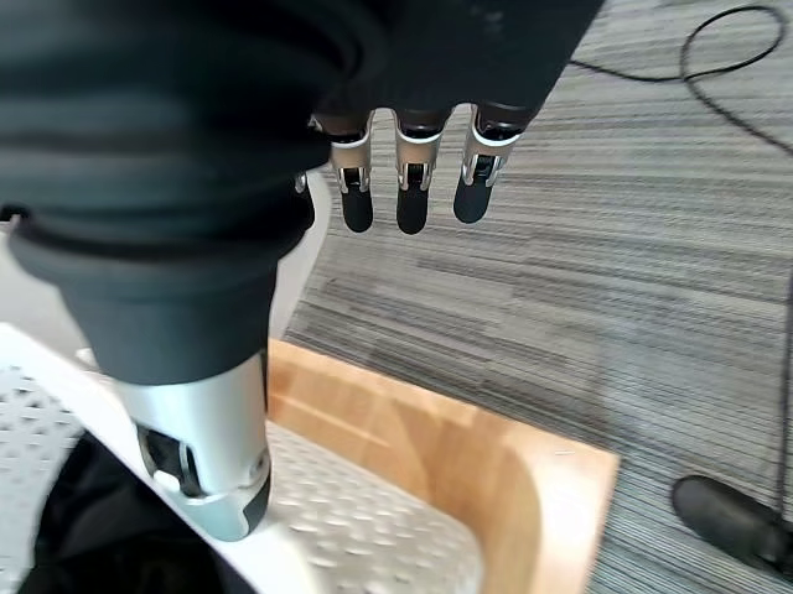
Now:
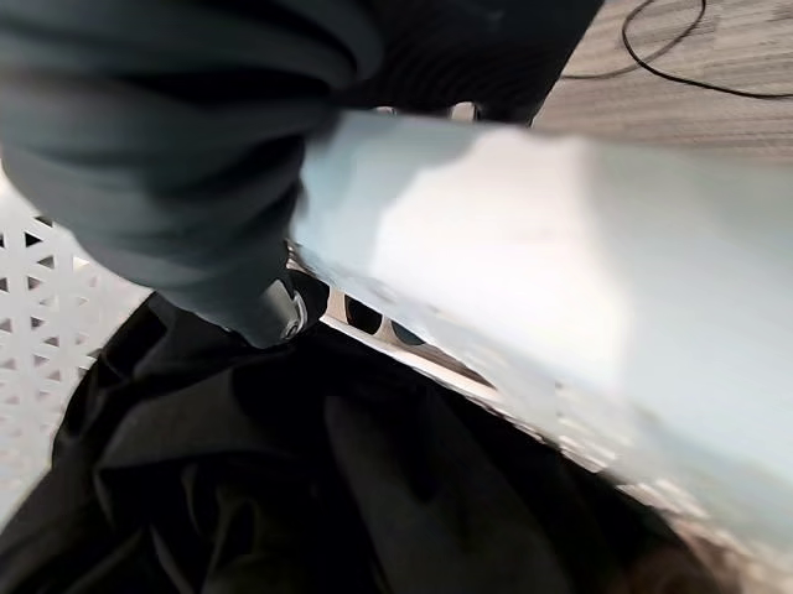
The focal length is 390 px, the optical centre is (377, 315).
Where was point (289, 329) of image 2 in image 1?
on the gripper
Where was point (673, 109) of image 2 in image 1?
[571, 91]
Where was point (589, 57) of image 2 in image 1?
hidden
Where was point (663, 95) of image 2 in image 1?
[562, 77]
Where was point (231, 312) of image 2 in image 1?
on the gripper
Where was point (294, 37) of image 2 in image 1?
on the gripper
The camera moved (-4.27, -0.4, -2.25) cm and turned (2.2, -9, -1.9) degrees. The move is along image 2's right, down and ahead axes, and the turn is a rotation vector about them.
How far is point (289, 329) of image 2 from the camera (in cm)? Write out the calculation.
Same point in image 1: it moves with the camera, so can't triangulate
Depth by eye ≈ 10.0 cm
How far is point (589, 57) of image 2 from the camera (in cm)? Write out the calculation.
Same point in image 1: hidden, so can't triangulate
Depth by eye ≈ 72.1 cm
